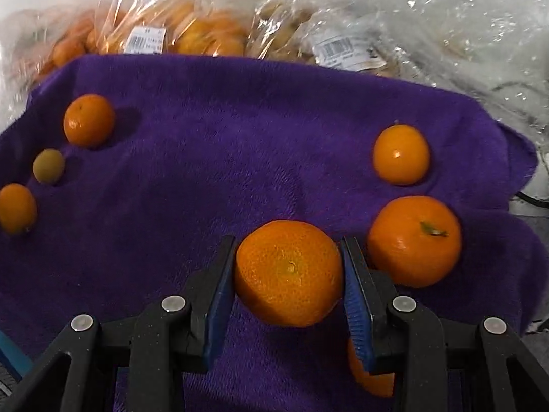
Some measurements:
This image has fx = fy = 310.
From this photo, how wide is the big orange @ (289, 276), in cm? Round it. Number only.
4

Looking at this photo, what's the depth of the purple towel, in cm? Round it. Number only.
19

